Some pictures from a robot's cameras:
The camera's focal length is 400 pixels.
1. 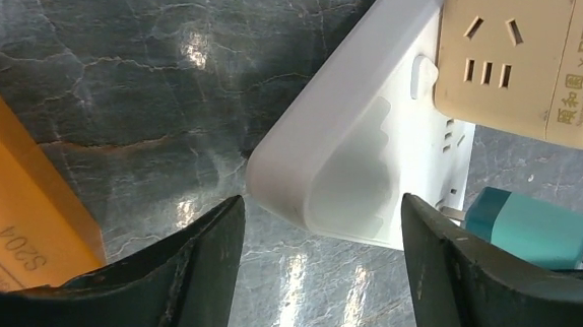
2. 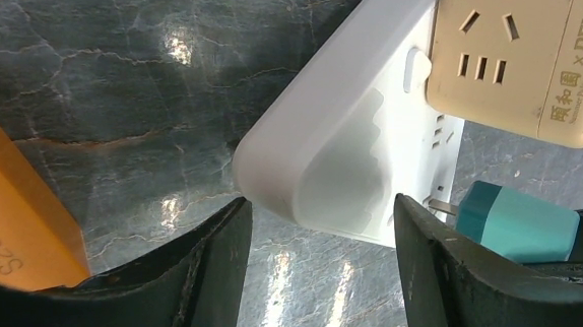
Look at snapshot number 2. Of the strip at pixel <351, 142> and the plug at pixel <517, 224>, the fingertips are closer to the strip.
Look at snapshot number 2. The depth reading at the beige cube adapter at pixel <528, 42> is 0.119m.
